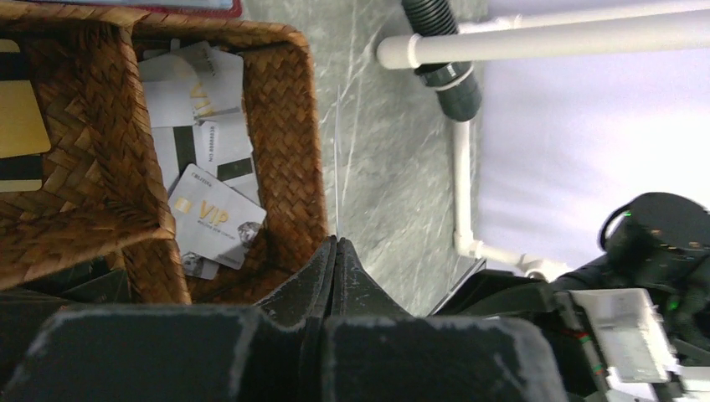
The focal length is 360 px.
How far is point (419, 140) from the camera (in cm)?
51.8
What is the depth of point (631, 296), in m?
0.233
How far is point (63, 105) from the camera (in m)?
0.195
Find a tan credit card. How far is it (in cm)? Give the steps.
Location: (23, 130)
Edge pixels: (25, 57), (25, 154)
Span in pixels = 154 - 57 = 97 px
Real span ≈ 4.8 cm
Distance from the camera = focal length · real span / span in pixels = 360 · 4.8 / 97 = 17.8 cm
